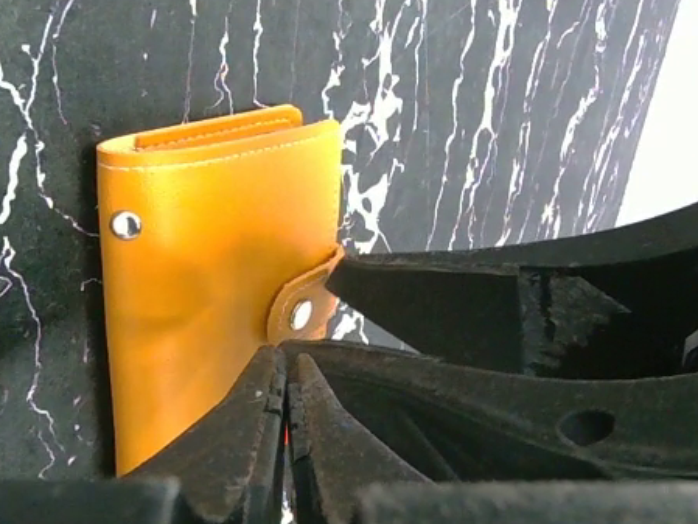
Q: Work out whether the surface at (404,355) or the surface at (501,101) is the more distant one.
[a] the surface at (404,355)
[b] the surface at (501,101)
A: b
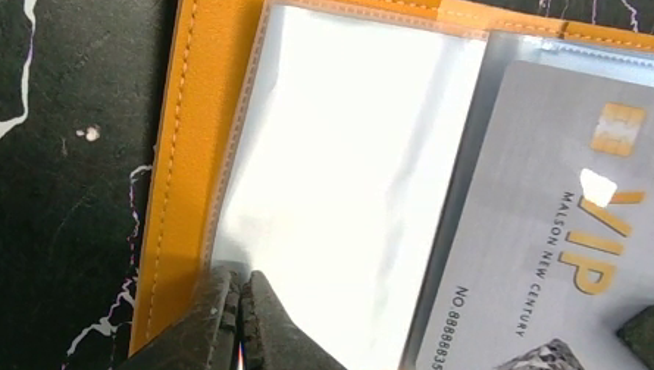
Q: Work out whether the surface at (191,82) or the surface at (457,329) is the more distant one.
[a] the surface at (457,329)
[b] the surface at (191,82)
A: a
